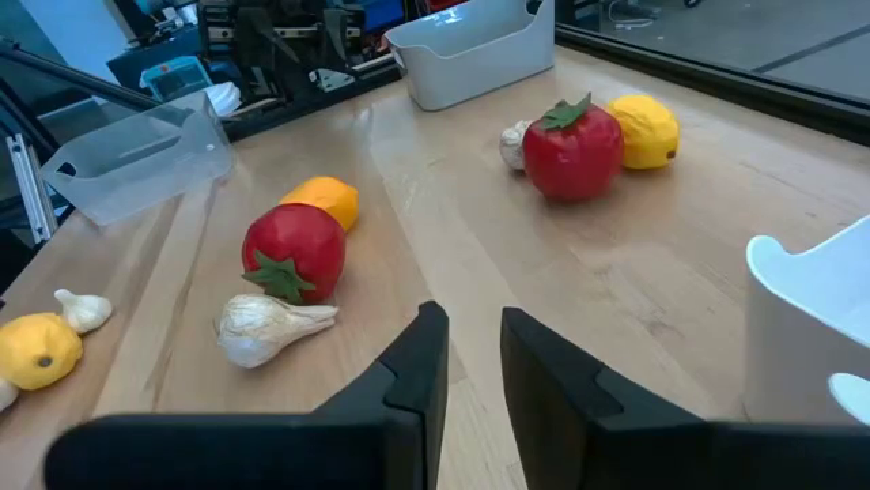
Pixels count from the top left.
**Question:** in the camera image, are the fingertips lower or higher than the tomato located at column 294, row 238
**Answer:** The fingertips are lower in the camera image.

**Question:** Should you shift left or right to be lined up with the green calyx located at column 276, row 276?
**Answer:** The green calyx located at column 276, row 276? left.

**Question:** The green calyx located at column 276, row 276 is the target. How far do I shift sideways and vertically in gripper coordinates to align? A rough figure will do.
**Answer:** Move the gripper 11 cm left and 6 cm down.

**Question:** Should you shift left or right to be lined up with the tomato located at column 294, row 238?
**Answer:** The tomato located at column 294, row 238? left.

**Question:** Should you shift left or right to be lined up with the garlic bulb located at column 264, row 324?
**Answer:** The garlic bulb located at column 264, row 324? left.

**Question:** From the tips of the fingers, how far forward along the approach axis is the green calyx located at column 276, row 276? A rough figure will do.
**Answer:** 16 cm in the pointing direction.

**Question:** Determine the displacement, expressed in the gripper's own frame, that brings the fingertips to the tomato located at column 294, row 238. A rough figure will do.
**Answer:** Using the gripper's own axes, the move from the fingertips to the tomato located at column 294, row 238 is 10 cm left, 4 cm down and 17 cm forward.

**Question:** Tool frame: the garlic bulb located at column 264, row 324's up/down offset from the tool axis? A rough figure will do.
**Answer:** Estimate: 8 cm down.

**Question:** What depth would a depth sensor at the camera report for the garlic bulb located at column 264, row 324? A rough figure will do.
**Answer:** About 26 cm from the camera.

